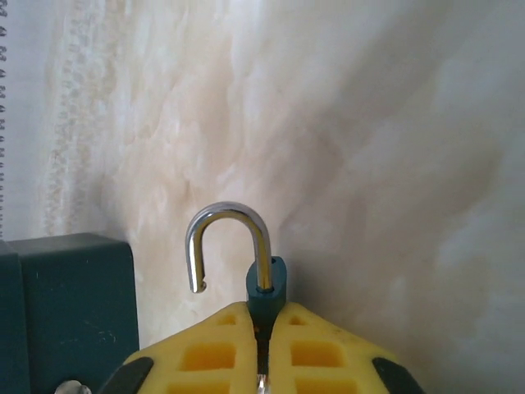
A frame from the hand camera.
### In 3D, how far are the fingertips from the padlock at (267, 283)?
around 1.4 centimetres

